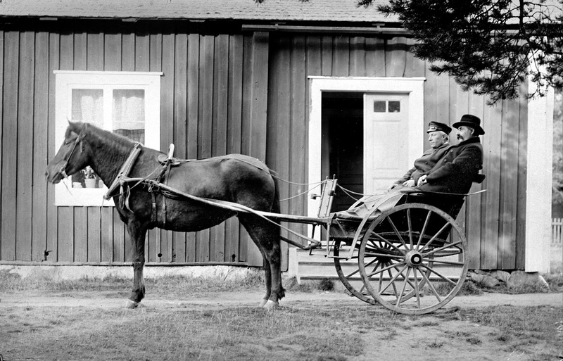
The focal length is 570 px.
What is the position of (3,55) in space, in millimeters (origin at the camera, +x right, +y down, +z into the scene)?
(-4505, -2027, 9305)

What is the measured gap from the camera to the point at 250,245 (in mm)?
9328

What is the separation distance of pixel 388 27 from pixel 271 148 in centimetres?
275

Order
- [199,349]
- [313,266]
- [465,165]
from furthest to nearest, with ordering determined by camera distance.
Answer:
[313,266] > [465,165] > [199,349]

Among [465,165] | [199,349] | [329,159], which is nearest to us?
[199,349]

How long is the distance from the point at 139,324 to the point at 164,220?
134 cm

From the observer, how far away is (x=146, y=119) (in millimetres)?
9250

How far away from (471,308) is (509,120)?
12.5ft

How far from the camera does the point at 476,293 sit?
8852 millimetres

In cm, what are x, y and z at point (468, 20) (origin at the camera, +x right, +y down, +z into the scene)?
(191, -164, 589)

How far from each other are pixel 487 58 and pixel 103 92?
596 cm

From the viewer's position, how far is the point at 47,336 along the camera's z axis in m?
5.54

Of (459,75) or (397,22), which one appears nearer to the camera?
(459,75)

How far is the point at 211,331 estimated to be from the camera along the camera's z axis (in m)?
5.76

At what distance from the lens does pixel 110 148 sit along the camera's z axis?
692 centimetres

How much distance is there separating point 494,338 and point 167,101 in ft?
20.0

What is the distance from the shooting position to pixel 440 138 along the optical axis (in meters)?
7.09

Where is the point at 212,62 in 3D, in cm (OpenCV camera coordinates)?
(-113, -194, 945)

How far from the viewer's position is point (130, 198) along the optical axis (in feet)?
22.1

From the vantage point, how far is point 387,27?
30.9 feet

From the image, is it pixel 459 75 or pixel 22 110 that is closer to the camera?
pixel 459 75

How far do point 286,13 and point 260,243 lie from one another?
428cm

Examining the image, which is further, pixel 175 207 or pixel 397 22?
pixel 397 22
